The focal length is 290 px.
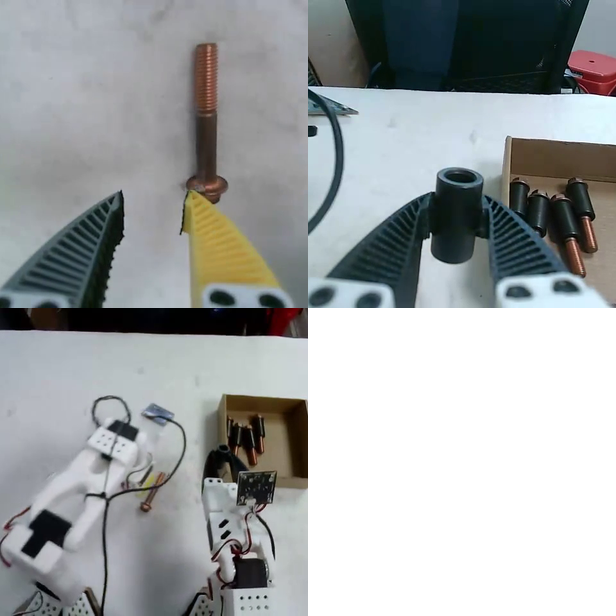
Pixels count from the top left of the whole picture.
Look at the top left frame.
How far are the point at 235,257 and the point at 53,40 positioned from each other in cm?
11.5

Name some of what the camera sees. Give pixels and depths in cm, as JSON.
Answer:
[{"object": "copper bolt", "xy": [206, 122], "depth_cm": 13.6}]

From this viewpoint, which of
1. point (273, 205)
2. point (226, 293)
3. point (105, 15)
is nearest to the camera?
point (226, 293)

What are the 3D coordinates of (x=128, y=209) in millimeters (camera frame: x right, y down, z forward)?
(-15, 32, 165)

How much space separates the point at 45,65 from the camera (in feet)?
0.436

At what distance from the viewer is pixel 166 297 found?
0.193m

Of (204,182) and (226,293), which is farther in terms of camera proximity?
(204,182)

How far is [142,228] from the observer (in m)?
0.170

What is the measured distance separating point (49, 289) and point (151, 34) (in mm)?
108

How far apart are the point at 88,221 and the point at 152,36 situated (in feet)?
0.277

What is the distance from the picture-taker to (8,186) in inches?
6.15

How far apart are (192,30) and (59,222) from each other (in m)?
0.124

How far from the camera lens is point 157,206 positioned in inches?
6.49

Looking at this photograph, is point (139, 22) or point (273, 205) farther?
point (273, 205)

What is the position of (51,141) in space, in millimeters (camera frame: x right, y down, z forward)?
(-52, -6, 147)

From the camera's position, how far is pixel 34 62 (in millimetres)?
132

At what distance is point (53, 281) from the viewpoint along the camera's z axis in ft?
0.265

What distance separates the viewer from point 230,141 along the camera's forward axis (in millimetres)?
151
